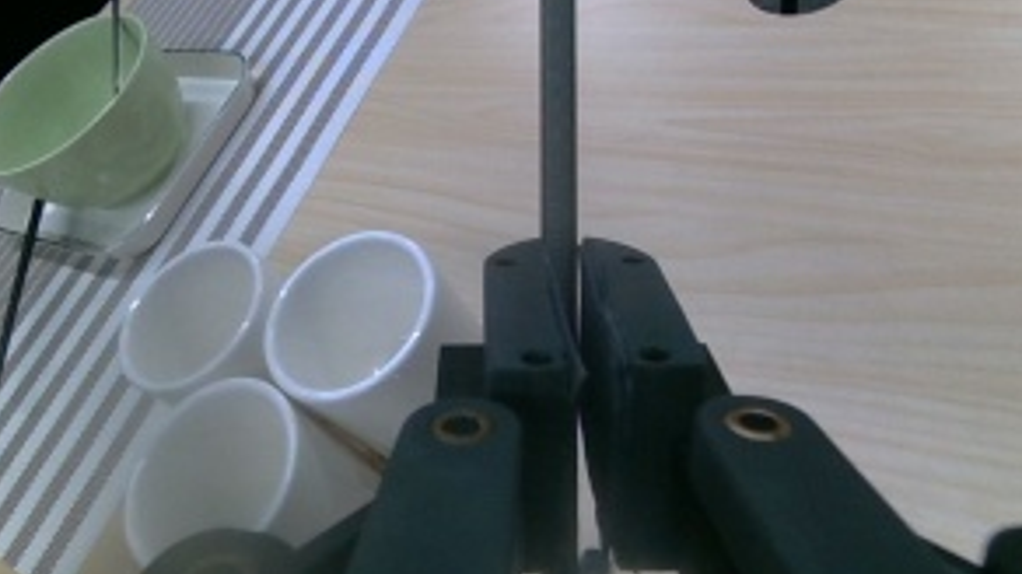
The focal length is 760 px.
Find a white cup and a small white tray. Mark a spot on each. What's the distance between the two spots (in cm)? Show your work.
White cup: pixel (243, 467), depth ~ 26.3 cm
Small white tray: pixel (117, 232), depth ~ 43.8 cm
Offset across the image ~ 15.7 cm
Depth offset = 43.8 - 26.3 = 17.5 cm
Straight-line distance = sqrt(offset across the image**2 + depth offset**2) = sqrt(15.7**2 + 17.5**2) = 23.5 cm
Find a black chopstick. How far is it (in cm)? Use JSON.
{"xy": [36, 215], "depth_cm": 44.4}
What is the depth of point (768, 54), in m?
0.332
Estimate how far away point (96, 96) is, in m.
0.475
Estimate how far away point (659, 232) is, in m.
0.303
